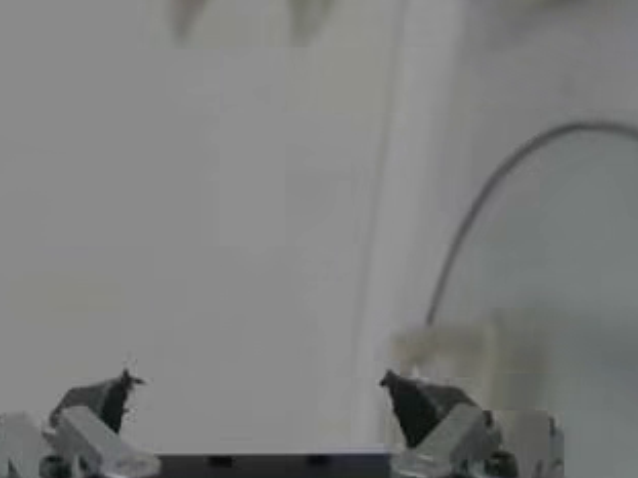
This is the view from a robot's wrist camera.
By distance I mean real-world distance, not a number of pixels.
The distance separating the point at (437, 183) and the point at (353, 362) is roughly 22 cm.
The distance from the camera to the point at (437, 183) is 48 cm.
The z-distance from the camera to the point at (245, 286) is 60 cm.
In camera coordinates, the point at (353, 362) has a depth of 63 cm.
Between the point at (329, 310) and the point at (575, 152), the lens is nearest to the point at (575, 152).
The depth at the point at (306, 327) is 62 cm.
In camera coordinates, the point at (232, 277) has a depth of 60 cm.
Straight-line distance, the point at (575, 152) to the point at (245, 286): 35 cm.
